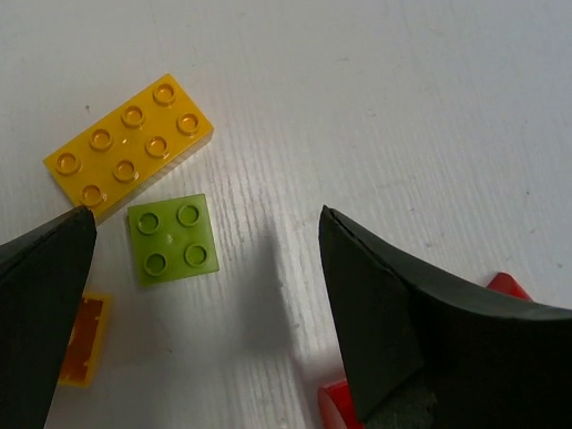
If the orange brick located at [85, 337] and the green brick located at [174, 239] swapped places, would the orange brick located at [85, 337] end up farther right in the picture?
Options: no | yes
yes
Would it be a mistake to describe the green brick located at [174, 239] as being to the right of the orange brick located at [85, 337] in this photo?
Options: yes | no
no
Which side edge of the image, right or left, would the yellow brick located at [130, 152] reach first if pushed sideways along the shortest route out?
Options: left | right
left
